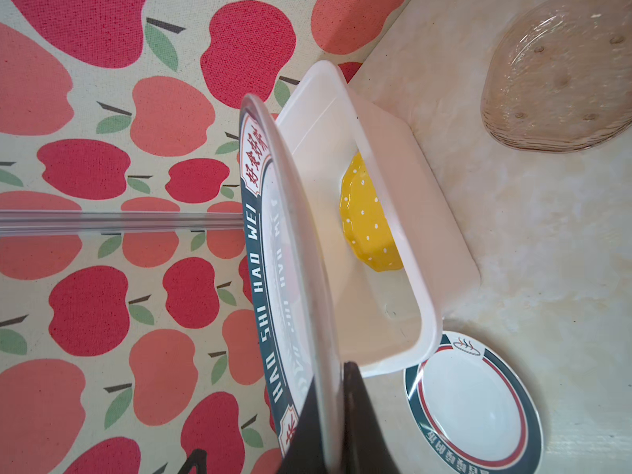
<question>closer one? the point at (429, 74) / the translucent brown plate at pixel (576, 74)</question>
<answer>The translucent brown plate at pixel (576, 74).</answer>
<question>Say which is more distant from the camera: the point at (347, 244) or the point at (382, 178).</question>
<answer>The point at (347, 244).</answer>
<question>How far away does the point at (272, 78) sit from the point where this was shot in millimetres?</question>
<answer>490 mm.</answer>
